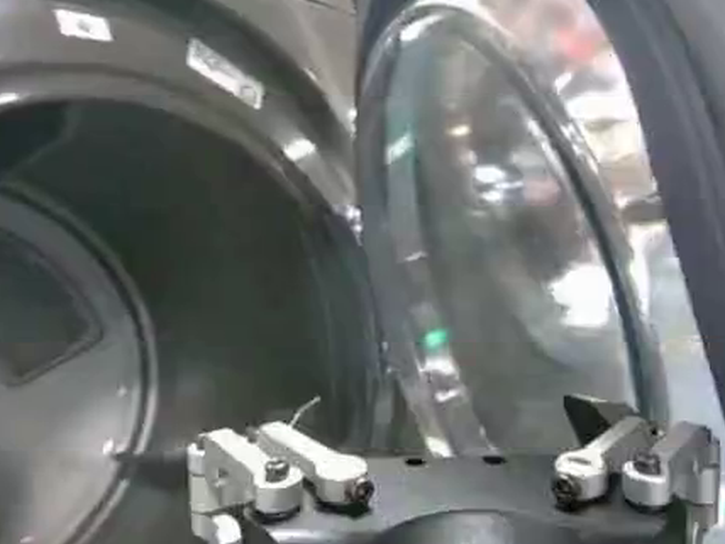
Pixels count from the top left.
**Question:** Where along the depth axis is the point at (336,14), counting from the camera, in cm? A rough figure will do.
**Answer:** 62

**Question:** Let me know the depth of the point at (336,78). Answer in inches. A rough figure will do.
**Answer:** 24

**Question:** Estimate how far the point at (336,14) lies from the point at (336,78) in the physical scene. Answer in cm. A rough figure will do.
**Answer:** 8

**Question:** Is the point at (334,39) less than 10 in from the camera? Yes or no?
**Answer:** no

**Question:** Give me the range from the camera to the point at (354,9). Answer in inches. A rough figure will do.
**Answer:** 26

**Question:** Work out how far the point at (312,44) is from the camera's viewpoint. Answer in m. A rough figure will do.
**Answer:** 0.58

